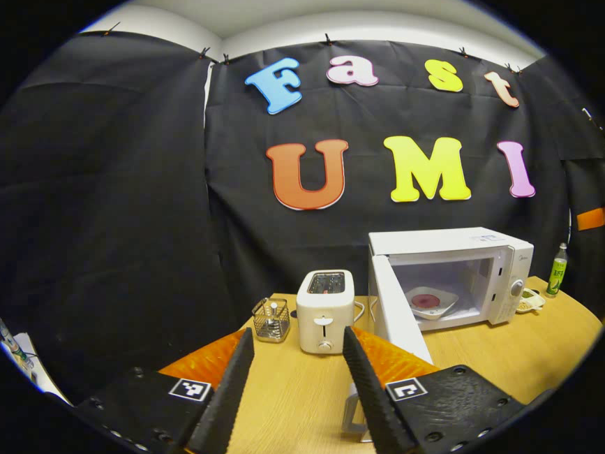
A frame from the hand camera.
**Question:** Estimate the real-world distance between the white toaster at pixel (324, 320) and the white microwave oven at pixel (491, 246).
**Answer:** 38.6 centimeters.

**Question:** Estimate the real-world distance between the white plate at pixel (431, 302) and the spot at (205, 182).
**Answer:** 86.1 centimeters.

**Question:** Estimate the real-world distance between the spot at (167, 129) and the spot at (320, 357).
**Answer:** 90.4 centimeters.

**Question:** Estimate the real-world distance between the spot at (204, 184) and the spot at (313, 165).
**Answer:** 41.2 centimeters.

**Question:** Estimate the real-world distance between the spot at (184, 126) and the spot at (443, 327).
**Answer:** 108.0 centimeters.

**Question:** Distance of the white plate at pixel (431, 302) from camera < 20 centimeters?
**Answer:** No.

